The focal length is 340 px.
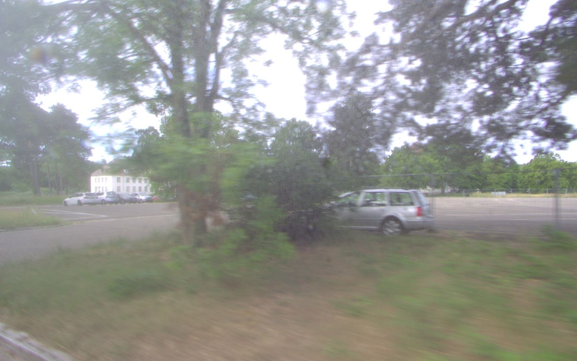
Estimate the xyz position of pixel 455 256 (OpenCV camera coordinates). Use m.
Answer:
(3.26, 1.43, 6.53)

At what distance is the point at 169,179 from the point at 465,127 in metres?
9.22

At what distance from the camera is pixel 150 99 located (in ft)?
13.1

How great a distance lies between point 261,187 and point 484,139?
7.65m

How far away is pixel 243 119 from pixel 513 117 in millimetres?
8064

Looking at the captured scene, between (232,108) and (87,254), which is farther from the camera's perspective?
(87,254)

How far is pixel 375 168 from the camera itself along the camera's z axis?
24.0 ft

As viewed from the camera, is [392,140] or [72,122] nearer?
[392,140]

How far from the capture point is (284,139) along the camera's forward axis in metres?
11.0

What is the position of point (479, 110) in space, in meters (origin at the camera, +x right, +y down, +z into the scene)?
(6.03, -2.13, 10.72)

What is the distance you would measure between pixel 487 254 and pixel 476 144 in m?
5.67

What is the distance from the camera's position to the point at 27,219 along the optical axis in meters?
15.8

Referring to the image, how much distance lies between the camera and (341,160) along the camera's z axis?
350 inches

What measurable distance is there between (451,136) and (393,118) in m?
6.37

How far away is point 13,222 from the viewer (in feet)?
49.4

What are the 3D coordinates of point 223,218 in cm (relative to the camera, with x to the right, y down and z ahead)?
(-81, 46, 430)

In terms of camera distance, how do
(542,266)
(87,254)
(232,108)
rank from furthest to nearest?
1. (87,254)
2. (542,266)
3. (232,108)

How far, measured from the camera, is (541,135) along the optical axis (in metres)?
10.5

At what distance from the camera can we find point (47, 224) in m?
15.7

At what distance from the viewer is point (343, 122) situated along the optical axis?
8.47 meters

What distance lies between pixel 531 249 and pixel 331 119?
4992mm

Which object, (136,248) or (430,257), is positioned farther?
(136,248)

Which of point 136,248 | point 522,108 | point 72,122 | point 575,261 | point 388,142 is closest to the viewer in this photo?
point 575,261
